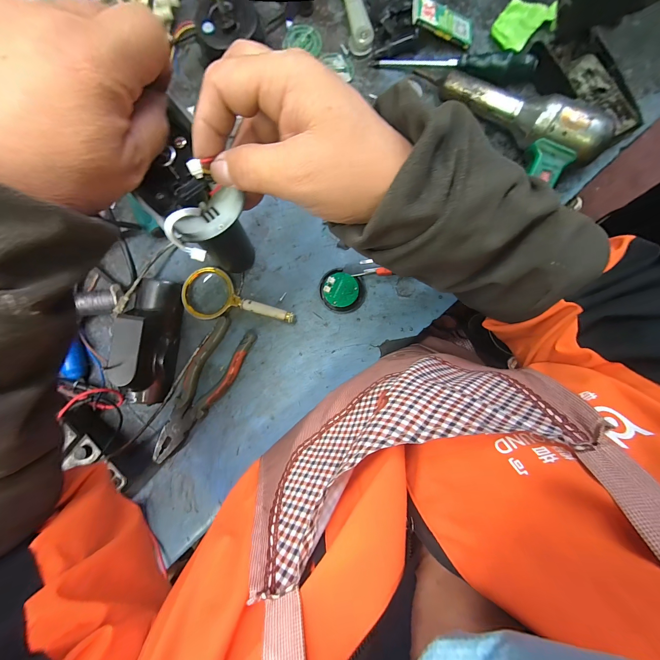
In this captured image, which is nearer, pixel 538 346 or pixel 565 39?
pixel 538 346

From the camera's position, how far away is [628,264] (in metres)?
0.22

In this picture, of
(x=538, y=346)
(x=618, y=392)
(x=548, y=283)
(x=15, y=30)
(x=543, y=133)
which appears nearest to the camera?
(x=15, y=30)

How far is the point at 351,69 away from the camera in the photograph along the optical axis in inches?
15.79

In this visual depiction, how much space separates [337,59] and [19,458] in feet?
1.79

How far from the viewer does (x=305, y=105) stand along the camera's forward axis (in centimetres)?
14.4

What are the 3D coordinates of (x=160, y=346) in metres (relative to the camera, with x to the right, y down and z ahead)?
(-0.215, 0.021, 0.362)

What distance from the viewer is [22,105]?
0.12 metres

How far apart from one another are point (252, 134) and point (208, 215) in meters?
0.07

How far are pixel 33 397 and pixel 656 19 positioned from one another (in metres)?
0.83

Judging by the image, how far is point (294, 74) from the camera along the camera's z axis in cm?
14.3

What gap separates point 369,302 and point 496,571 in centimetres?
29.1

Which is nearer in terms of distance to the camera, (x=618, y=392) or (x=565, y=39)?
(x=618, y=392)

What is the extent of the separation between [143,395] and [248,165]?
330mm

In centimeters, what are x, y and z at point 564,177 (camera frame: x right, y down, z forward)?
(30.2, -19.6, 36.7)

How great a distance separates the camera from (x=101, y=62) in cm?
12.8

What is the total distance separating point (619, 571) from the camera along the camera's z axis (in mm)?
113

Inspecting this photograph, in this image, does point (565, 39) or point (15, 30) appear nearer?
point (15, 30)

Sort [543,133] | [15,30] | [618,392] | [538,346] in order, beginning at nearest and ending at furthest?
1. [15,30]
2. [618,392]
3. [538,346]
4. [543,133]

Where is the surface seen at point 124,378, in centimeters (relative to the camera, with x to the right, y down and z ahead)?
(-23.6, 5.5, 32.7)

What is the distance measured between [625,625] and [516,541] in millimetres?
36

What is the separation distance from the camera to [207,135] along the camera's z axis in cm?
16.7

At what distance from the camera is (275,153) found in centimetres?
15.3
